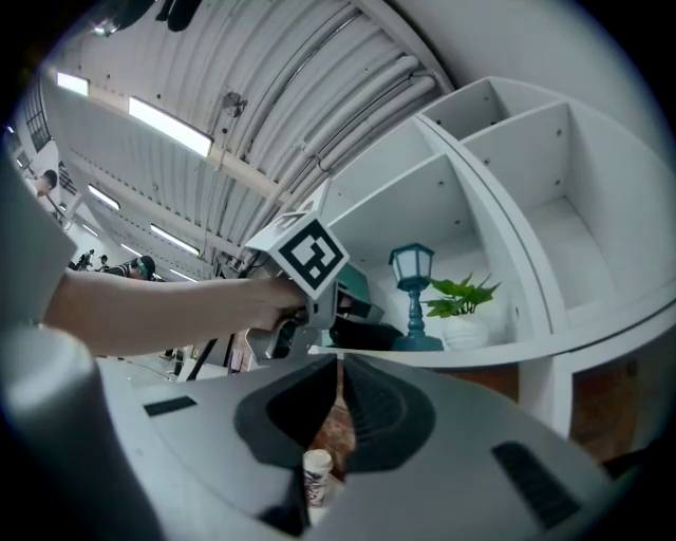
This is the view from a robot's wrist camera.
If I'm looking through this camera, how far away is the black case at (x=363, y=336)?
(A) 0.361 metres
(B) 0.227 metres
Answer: (B) 0.227 metres
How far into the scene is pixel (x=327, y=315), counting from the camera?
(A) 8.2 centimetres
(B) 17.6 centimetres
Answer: (B) 17.6 centimetres
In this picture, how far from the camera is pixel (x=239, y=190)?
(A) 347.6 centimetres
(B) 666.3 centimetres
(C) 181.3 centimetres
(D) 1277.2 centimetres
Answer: (C) 181.3 centimetres
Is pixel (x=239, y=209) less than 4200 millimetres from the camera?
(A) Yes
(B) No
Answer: (A) Yes
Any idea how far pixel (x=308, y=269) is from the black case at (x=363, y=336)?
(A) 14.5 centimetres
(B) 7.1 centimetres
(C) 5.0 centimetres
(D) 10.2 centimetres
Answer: (A) 14.5 centimetres
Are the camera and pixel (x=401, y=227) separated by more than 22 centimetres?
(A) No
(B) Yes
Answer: (B) Yes
